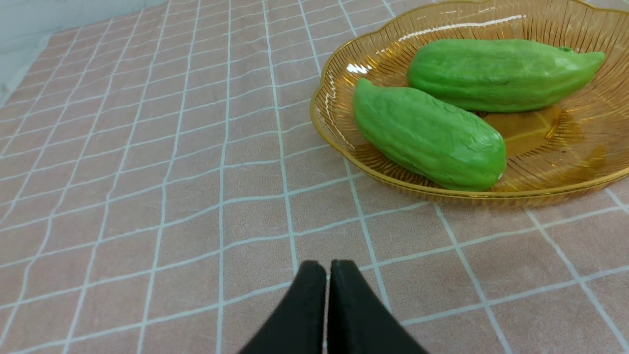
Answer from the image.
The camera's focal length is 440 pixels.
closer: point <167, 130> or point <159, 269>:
point <159, 269>
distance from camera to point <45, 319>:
27.8 cm
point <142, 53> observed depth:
54.4 cm
